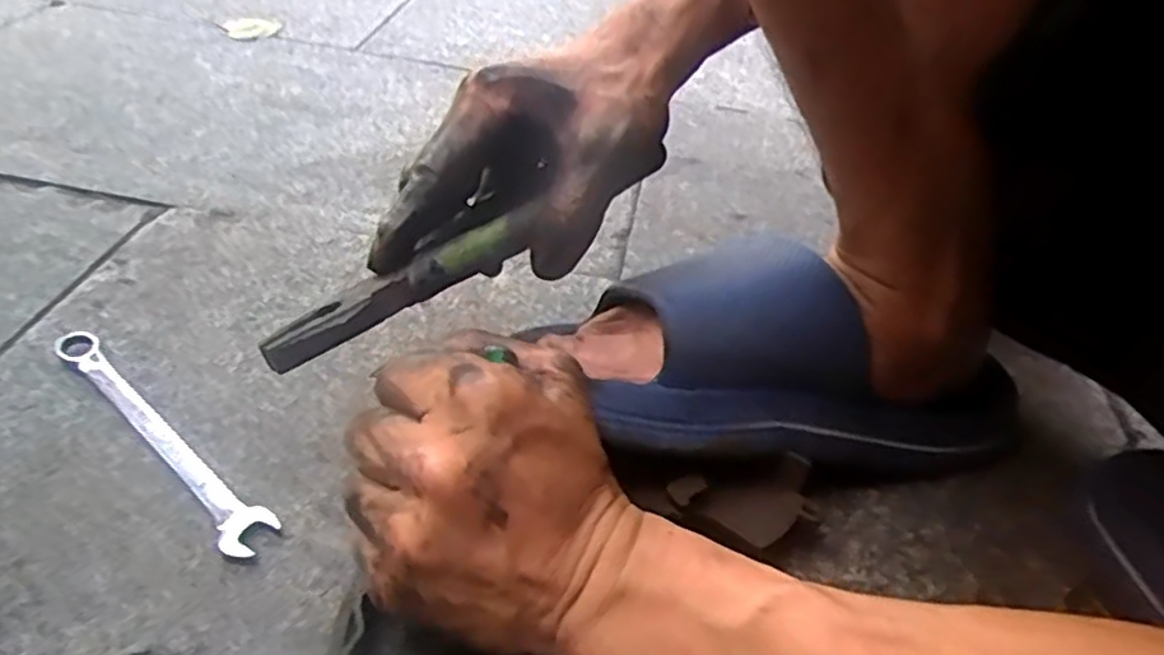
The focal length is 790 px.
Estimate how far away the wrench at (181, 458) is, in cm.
37.3
